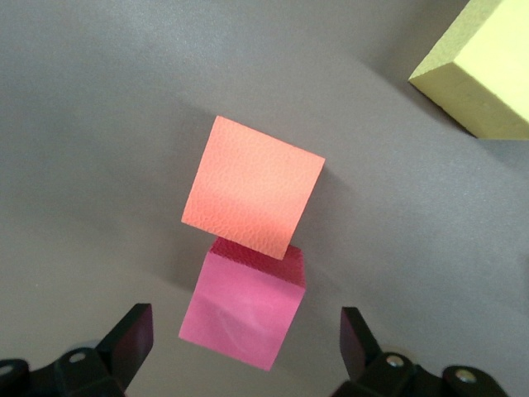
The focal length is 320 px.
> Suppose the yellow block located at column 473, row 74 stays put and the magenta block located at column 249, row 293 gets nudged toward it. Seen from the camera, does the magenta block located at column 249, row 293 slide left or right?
right
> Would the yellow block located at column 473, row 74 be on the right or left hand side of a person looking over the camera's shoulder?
right
